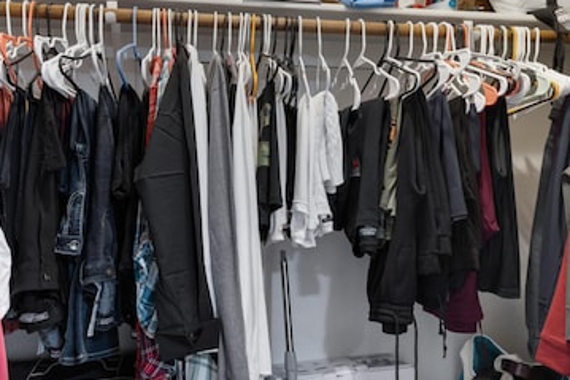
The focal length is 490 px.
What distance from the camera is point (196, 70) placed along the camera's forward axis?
1149 millimetres

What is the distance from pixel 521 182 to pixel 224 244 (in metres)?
1.32

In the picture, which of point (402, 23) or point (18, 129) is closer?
point (18, 129)

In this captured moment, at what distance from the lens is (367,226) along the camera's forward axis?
1253 mm

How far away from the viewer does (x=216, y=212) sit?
1.10 m

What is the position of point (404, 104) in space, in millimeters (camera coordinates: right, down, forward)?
(305, -219, 1292)

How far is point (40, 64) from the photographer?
112cm

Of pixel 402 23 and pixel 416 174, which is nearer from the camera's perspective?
pixel 416 174

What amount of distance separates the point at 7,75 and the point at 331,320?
1.28m

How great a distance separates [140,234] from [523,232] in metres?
1.48

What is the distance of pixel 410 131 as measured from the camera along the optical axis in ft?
4.14

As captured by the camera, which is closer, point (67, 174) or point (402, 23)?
point (67, 174)

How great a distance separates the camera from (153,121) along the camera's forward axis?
1148 millimetres

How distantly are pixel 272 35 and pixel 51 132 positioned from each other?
0.77 m

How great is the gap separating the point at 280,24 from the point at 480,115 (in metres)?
0.61

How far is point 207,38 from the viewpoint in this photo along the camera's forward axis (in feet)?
5.25

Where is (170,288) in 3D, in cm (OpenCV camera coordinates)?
(-25, 22, 104)

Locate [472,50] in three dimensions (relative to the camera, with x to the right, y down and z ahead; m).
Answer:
(0.57, -0.42, 1.54)

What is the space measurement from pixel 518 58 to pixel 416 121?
473mm

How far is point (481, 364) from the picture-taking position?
5.60ft

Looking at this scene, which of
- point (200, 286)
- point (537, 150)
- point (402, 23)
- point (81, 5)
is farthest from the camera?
point (537, 150)

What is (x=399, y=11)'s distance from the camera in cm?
150

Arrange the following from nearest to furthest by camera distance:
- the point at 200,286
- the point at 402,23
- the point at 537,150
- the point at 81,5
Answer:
1. the point at 200,286
2. the point at 81,5
3. the point at 402,23
4. the point at 537,150
